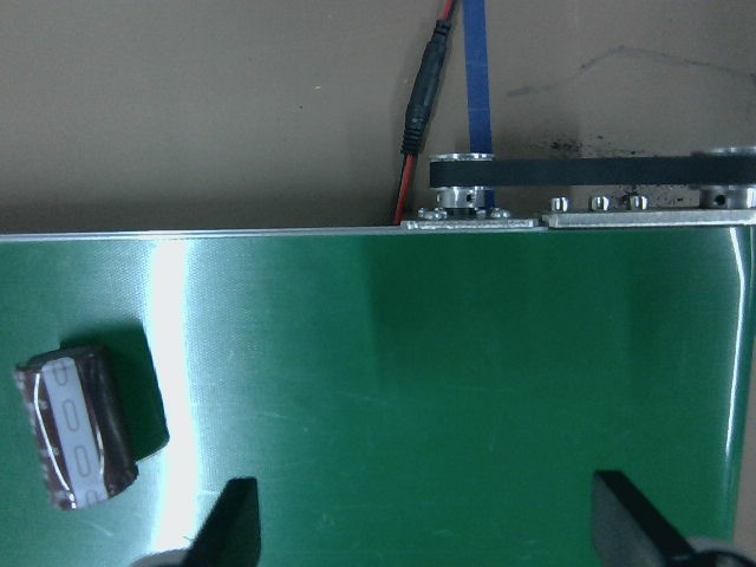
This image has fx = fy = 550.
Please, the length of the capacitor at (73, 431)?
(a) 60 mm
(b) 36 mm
a
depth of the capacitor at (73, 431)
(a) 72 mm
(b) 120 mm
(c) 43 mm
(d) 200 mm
d
